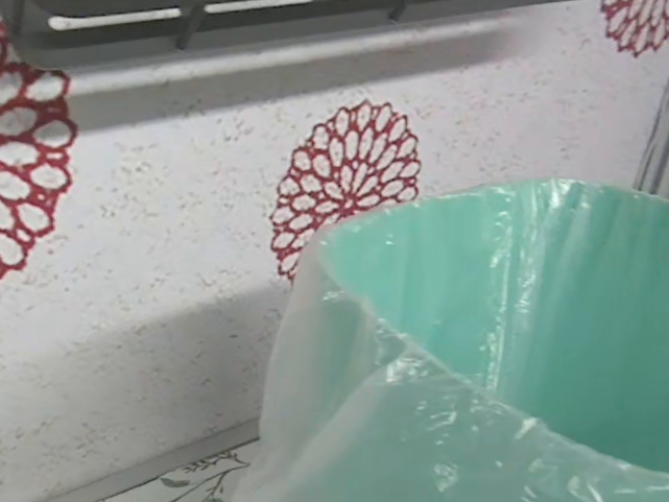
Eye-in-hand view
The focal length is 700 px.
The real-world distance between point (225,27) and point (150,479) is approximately thirteen inches.
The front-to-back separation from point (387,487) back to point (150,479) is twelve inches.
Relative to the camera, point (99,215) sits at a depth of nineteen inches.
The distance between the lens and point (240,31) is sixteen inches.
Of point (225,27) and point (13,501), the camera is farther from point (13,501).
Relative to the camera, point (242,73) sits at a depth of twenty-one inches.
